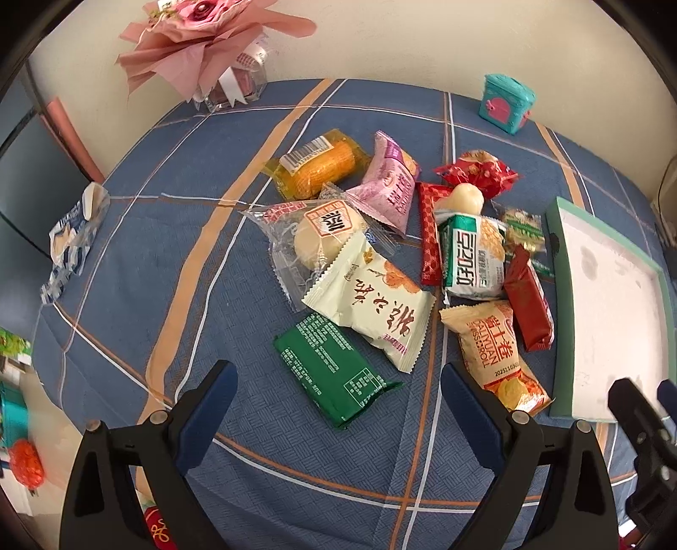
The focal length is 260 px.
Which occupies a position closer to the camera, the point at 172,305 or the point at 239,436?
the point at 239,436

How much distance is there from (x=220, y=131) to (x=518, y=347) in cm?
49.3

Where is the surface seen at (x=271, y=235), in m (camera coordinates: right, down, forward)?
(-0.046, -0.038, 0.174)

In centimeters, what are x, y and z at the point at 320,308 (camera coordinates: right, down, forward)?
(-1.1, 1.2, 17.2)

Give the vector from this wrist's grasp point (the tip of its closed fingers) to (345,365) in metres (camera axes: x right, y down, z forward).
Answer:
(0.005, 0.013, 0.030)

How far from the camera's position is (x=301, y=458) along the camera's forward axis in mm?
155

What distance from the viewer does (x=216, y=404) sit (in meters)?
0.083

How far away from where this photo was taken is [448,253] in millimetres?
181

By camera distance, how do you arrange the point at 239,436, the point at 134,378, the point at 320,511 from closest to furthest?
the point at 320,511 < the point at 239,436 < the point at 134,378

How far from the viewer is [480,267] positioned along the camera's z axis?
6.90 inches

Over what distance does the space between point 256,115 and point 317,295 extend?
365mm

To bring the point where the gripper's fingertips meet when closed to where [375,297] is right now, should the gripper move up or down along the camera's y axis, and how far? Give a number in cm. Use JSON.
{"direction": "up", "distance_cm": 3.0}

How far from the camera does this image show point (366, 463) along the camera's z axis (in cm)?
15.2

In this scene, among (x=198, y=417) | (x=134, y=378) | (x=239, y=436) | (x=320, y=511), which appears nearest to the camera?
(x=198, y=417)

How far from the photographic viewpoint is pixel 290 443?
0.161 m

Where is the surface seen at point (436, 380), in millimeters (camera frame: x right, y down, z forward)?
(72, 65, 173)

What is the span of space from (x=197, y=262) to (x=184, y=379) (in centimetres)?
11.4

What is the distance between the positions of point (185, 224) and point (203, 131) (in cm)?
23.7

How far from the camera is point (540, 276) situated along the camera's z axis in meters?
0.199

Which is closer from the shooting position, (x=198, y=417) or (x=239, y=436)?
(x=198, y=417)

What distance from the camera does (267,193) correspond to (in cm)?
26.0

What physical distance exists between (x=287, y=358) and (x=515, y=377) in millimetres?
152

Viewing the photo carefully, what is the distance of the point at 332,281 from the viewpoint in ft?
0.578

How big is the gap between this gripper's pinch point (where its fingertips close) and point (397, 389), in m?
0.070

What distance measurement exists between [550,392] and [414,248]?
18.2 centimetres

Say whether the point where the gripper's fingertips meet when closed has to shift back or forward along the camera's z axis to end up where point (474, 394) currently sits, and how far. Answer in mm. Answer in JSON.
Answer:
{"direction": "back", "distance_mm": 54}
